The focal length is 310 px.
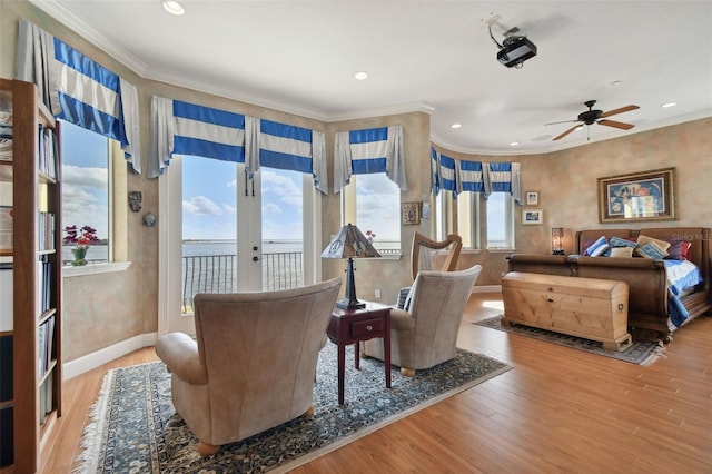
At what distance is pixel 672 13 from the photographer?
2.46m

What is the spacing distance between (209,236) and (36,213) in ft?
6.96

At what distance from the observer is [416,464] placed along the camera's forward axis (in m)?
1.54

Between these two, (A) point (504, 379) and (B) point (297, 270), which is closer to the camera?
(A) point (504, 379)

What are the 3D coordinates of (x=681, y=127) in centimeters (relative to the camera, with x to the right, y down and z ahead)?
(494, -166, 471)

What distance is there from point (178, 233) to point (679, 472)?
4.15 metres

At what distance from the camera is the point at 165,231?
3314 millimetres

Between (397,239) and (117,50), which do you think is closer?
(117,50)

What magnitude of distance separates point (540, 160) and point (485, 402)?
18.9 ft

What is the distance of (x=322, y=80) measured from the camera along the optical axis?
11.5 feet

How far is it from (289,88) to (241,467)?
3632 millimetres

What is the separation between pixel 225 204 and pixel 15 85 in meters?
2.29

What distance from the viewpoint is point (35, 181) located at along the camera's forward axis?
1.47 m

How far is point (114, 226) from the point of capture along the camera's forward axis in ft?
9.98

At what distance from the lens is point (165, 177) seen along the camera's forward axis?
331cm

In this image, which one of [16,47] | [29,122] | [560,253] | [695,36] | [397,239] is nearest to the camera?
[29,122]

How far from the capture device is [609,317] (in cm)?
303

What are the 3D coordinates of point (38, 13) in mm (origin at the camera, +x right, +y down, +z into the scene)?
(-2352, -1652, 2301)

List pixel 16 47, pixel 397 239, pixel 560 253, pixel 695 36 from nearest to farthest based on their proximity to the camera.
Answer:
pixel 16 47
pixel 695 36
pixel 397 239
pixel 560 253

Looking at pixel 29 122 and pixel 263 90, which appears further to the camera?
pixel 263 90

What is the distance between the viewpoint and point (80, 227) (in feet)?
9.05

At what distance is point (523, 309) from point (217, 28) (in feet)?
14.0

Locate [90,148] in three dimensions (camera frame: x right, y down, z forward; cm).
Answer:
(-244, -81, 286)
